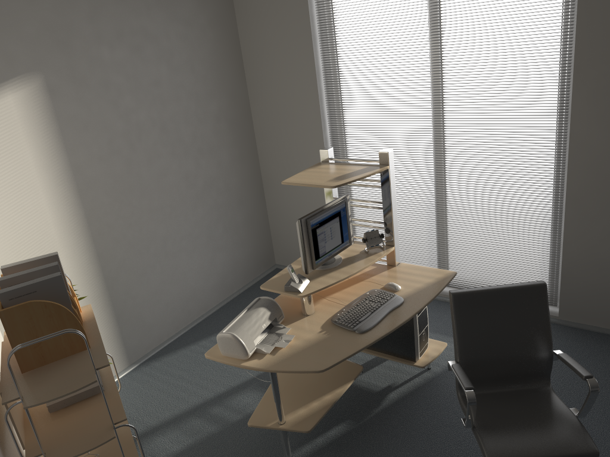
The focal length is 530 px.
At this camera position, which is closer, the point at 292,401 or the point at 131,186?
the point at 292,401

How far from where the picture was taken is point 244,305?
499 cm

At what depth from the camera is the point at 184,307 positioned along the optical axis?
468 centimetres

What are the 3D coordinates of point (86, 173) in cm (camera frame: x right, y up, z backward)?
(-155, 39, -375)

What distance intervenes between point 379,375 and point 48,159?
272cm

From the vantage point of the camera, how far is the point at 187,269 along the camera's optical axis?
15.3 feet

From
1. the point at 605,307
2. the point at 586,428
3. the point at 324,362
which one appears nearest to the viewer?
the point at 324,362

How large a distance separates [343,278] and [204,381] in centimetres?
146

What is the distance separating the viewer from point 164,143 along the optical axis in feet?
14.0

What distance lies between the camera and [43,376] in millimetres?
1875

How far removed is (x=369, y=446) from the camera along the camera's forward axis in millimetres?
3192

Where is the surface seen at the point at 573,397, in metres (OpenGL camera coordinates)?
(1.71, -1.08, -3.35)

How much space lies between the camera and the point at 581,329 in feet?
13.1

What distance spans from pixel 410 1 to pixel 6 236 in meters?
3.31

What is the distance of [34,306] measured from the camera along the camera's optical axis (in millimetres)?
1870

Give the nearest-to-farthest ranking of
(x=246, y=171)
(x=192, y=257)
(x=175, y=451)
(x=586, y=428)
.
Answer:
(x=586, y=428) → (x=175, y=451) → (x=192, y=257) → (x=246, y=171)

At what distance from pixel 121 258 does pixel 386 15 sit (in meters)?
2.82

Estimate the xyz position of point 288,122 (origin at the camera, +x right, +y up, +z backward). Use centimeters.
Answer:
(-15, 98, -489)

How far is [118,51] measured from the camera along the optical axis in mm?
3845

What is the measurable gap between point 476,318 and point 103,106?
2.90m

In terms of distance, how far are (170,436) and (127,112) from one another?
234cm

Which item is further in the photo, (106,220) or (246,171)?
(246,171)

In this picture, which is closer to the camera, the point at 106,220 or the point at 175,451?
the point at 175,451
